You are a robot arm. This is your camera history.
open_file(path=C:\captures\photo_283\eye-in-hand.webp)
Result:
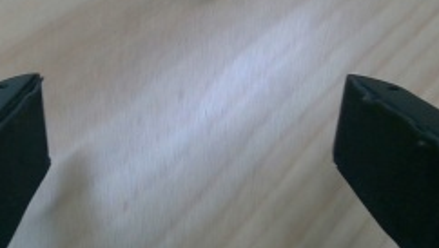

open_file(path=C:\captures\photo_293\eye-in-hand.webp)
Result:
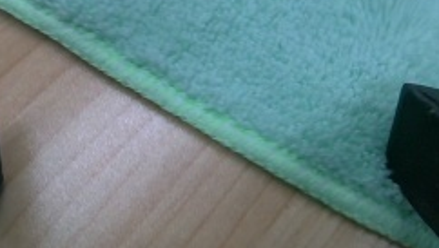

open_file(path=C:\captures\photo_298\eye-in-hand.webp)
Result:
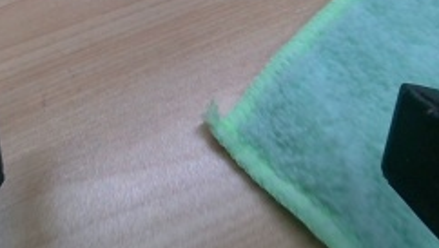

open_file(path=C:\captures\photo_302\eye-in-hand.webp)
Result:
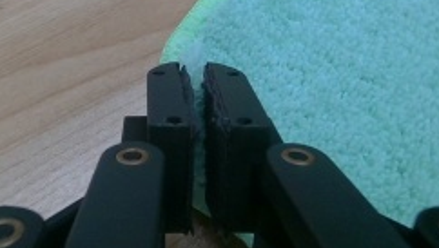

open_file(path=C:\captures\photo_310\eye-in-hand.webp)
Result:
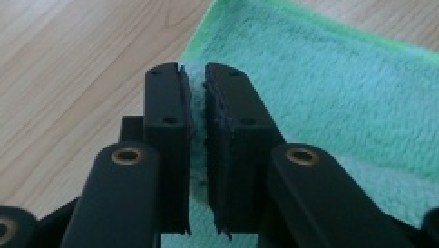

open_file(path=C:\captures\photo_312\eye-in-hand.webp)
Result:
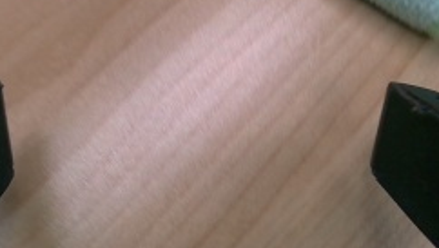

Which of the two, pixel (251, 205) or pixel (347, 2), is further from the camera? Of the pair pixel (251, 205) and pixel (347, 2), the one farther out is pixel (347, 2).
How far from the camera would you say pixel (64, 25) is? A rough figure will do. Measured from the camera, pixel (64, 25) is 12 cm away.
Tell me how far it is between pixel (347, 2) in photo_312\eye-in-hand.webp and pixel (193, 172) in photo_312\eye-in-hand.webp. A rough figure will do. Going straight from pixel (347, 2) in photo_312\eye-in-hand.webp to pixel (193, 172) in photo_312\eye-in-hand.webp covers 8 cm.
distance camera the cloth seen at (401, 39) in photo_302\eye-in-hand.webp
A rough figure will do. The range from the camera to the cloth seen at (401, 39) in photo_302\eye-in-hand.webp is 13 cm.
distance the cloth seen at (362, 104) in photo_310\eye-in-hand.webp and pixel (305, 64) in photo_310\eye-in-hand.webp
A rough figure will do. Measured in 3D, the distance from the cloth seen at (362, 104) in photo_310\eye-in-hand.webp to pixel (305, 64) in photo_310\eye-in-hand.webp is 3 cm.
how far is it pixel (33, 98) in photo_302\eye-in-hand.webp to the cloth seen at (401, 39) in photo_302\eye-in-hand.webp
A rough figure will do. The 3D distance between pixel (33, 98) in photo_302\eye-in-hand.webp and the cloth seen at (401, 39) in photo_302\eye-in-hand.webp comes to 11 cm.
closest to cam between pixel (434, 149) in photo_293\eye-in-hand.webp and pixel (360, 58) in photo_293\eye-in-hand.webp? Comparing pixel (434, 149) in photo_293\eye-in-hand.webp with pixel (360, 58) in photo_293\eye-in-hand.webp, the nearer to the camera is pixel (434, 149) in photo_293\eye-in-hand.webp.
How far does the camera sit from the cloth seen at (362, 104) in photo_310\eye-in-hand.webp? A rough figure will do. Along the camera's viewing axis, the cloth seen at (362, 104) in photo_310\eye-in-hand.webp is 16 cm out.
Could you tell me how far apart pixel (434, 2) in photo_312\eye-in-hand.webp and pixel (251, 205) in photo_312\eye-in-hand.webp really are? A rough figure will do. Pixel (434, 2) in photo_312\eye-in-hand.webp and pixel (251, 205) in photo_312\eye-in-hand.webp sit about 8 cm from each other.
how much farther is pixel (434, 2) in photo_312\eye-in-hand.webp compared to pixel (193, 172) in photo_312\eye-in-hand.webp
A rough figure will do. Pixel (434, 2) in photo_312\eye-in-hand.webp is farther from the camera than pixel (193, 172) in photo_312\eye-in-hand.webp by 2 cm.
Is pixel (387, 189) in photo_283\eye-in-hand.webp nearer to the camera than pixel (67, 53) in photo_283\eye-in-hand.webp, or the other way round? Looking at pixel (67, 53) in photo_283\eye-in-hand.webp and pixel (387, 189) in photo_283\eye-in-hand.webp, the camera sits closer to pixel (387, 189) in photo_283\eye-in-hand.webp.
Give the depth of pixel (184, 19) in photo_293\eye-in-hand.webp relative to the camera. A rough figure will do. Along the camera's viewing axis, pixel (184, 19) in photo_293\eye-in-hand.webp is 11 cm out.
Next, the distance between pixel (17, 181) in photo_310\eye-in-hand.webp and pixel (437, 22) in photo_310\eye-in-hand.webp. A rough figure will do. Straight-line distance, pixel (17, 181) in photo_310\eye-in-hand.webp to pixel (437, 22) in photo_310\eye-in-hand.webp: 19 cm.
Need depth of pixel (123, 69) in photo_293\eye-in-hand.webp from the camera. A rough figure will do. The z-distance from the camera to pixel (123, 69) in photo_293\eye-in-hand.webp is 11 cm.
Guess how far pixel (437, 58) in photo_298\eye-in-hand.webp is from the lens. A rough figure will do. The estimated depth of pixel (437, 58) in photo_298\eye-in-hand.webp from the camera is 13 cm.
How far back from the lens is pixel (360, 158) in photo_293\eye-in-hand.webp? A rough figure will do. The distance from the camera to pixel (360, 158) in photo_293\eye-in-hand.webp is 10 cm.
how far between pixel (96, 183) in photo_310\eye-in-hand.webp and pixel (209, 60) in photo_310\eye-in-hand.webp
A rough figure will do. Between pixel (96, 183) in photo_310\eye-in-hand.webp and pixel (209, 60) in photo_310\eye-in-hand.webp, the distance is 11 cm.
